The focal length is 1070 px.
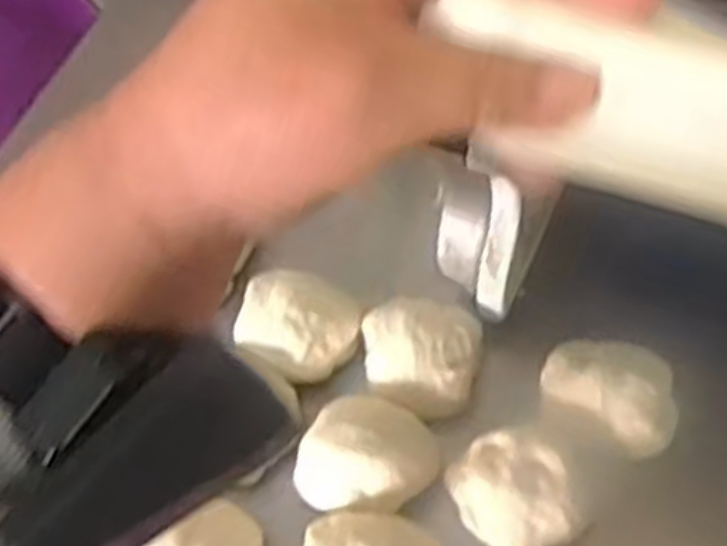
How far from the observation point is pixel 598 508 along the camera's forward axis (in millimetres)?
602

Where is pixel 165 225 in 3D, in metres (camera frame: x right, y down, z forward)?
(-0.046, -0.011, 0.259)

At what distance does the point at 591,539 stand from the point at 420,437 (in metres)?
0.129

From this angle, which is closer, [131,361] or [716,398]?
[131,361]

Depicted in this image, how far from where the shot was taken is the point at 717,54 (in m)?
0.241

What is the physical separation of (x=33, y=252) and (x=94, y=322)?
22mm

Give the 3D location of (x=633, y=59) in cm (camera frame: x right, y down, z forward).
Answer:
(6.4, -5.0, 24.7)

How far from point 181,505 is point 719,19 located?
0.174 meters

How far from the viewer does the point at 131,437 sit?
259 millimetres

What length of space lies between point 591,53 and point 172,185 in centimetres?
10.2

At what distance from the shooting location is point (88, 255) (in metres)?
0.260

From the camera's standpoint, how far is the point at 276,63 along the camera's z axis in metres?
0.241

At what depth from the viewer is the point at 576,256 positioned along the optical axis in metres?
0.610

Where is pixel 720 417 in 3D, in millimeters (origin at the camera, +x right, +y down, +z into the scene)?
(206, 83, 596)

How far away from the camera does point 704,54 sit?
0.792 feet

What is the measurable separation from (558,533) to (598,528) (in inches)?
3.49

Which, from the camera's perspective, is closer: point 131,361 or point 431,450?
point 131,361

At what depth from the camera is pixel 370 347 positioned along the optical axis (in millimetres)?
591

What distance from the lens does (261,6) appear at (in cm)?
24.5

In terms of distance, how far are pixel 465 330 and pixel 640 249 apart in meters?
0.117
